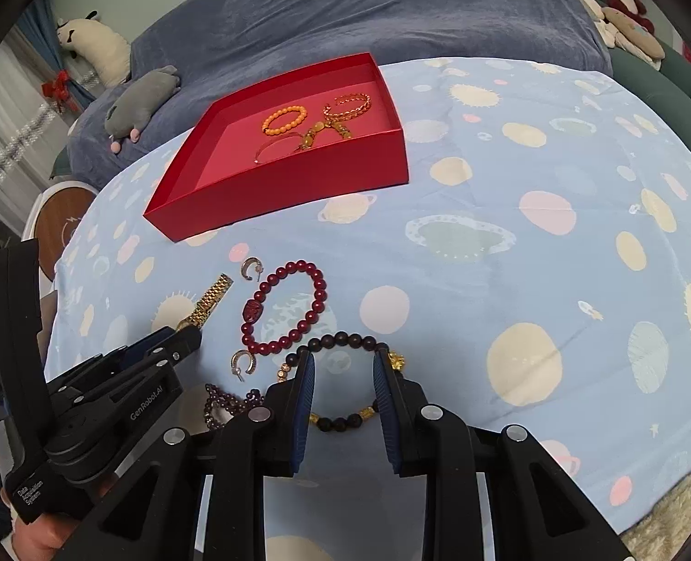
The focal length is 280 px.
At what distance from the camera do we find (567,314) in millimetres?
129

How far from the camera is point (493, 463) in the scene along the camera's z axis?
6.2 cm

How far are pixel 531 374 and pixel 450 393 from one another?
0.047 m

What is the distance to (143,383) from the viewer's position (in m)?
0.097

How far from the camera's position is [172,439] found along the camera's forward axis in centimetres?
6.0

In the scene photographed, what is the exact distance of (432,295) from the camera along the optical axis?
16.0cm

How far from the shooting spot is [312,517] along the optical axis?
0.368ft

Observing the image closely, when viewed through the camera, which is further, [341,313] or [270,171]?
[270,171]

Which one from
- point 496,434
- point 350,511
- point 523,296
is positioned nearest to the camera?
point 496,434

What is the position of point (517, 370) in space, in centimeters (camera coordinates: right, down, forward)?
(9.1, 4.7, 12.6)

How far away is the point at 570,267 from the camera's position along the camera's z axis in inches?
5.55

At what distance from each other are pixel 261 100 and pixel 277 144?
0.129 meters

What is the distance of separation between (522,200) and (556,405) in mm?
142

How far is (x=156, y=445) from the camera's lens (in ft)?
0.184

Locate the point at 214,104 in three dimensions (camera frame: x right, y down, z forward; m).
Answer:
(-0.194, -0.265, 0.331)

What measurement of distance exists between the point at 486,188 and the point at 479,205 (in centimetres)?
2.0

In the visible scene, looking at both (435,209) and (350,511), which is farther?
(435,209)

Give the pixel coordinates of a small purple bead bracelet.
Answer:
[226,404]
